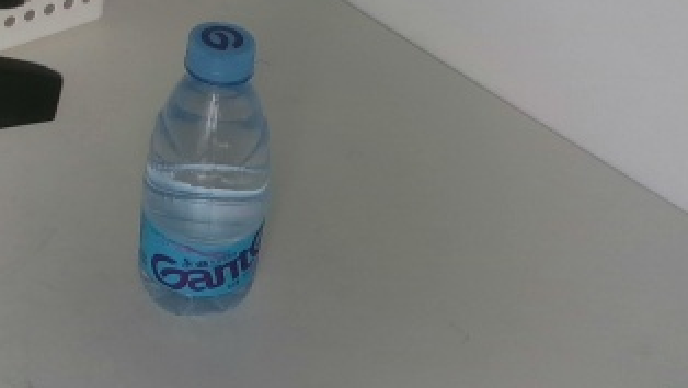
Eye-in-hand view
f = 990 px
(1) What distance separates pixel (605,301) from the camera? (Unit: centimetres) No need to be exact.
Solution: 62 centimetres.
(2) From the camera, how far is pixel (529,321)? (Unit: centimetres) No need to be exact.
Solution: 60 centimetres.
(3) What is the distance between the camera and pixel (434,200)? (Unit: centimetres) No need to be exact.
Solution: 67 centimetres.
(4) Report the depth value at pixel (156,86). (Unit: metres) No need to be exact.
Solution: 0.70 metres.
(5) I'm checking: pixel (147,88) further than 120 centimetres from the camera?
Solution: No.
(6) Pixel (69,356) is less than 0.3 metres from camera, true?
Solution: No.
